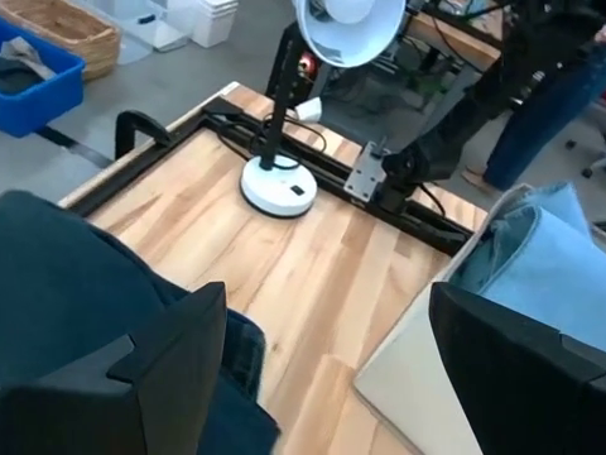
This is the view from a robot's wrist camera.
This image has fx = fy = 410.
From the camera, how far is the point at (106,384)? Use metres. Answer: ~0.057 metres
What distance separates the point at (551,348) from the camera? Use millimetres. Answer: ~68 millimetres
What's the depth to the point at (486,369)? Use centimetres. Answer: ~8.1 centimetres
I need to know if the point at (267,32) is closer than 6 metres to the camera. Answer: yes
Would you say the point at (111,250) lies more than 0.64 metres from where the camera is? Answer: no
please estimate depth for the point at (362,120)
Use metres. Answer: ~2.655 metres
